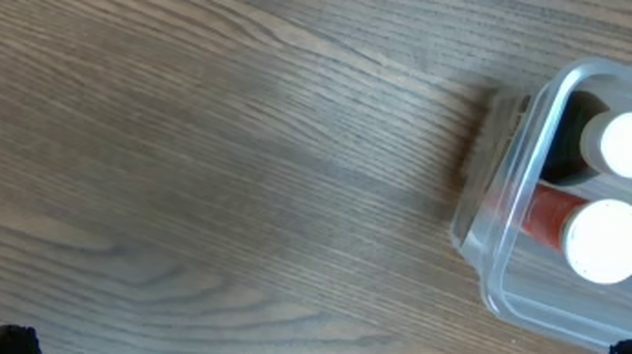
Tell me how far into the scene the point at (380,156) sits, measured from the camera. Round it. Roughly 37 centimetres.
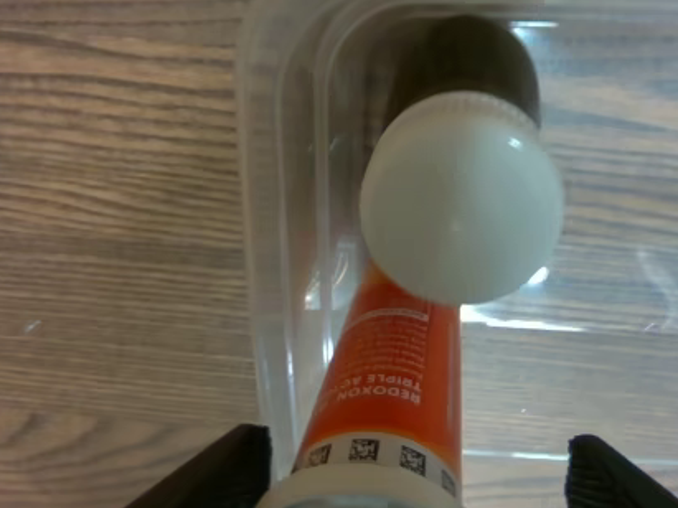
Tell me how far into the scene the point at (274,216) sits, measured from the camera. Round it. Roughly 21 centimetres.
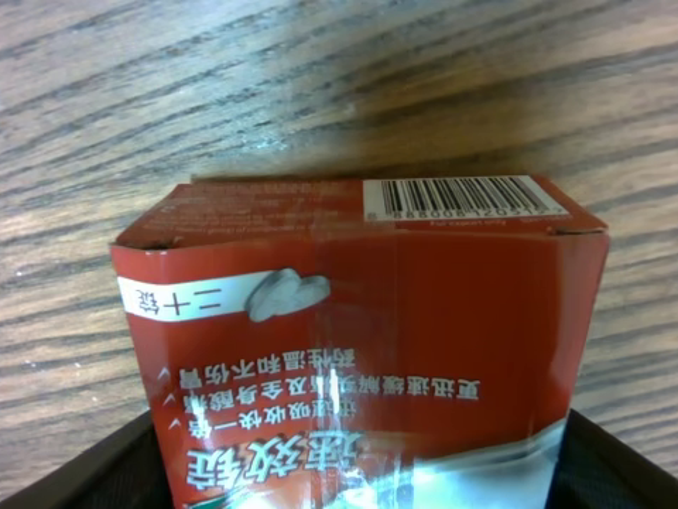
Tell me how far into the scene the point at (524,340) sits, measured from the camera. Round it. Roughly 6 centimetres.
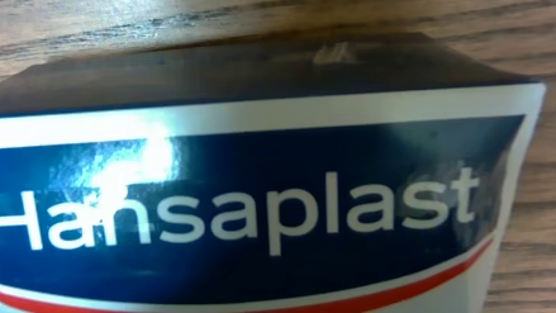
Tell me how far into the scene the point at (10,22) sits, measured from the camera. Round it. Roughly 8 centimetres.
